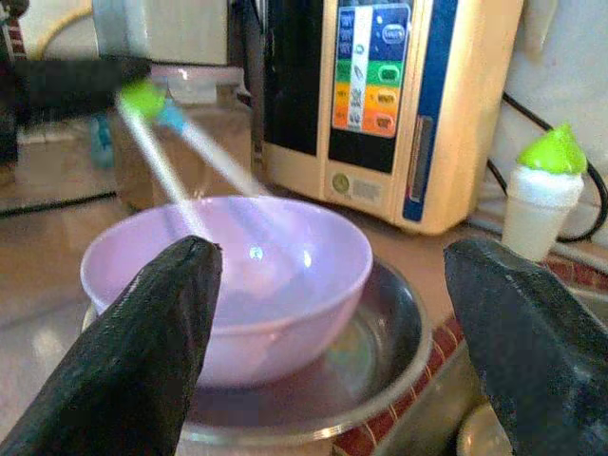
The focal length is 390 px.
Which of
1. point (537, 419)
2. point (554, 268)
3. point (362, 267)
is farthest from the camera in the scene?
point (554, 268)

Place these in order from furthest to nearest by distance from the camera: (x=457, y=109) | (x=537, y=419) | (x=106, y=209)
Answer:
(x=106, y=209), (x=457, y=109), (x=537, y=419)

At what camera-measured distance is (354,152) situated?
351mm

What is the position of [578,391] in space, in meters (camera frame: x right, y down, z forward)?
(0.041, 0.025, 0.056)

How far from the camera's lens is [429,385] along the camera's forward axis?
0.220 meters

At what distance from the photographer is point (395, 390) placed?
159mm

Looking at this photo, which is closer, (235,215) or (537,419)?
(537,419)

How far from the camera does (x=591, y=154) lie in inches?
14.47

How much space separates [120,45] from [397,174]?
10.10 inches

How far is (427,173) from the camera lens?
313 mm

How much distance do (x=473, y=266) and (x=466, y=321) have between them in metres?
0.014

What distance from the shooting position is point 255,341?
14.2 cm

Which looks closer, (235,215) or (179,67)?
(235,215)

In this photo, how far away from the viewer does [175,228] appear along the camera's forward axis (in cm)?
23.2

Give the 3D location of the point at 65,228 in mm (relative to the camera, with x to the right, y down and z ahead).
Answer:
(-230, 5, 358)

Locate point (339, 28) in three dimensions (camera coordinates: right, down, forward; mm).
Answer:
(30, -170, 329)

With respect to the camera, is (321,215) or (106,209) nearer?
(321,215)

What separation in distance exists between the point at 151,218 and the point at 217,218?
1.57 inches

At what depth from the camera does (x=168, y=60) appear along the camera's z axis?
0.314 m

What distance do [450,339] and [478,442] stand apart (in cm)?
12.9

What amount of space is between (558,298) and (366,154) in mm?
286

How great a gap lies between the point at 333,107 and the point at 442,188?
0.406ft

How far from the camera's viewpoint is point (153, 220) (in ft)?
0.736
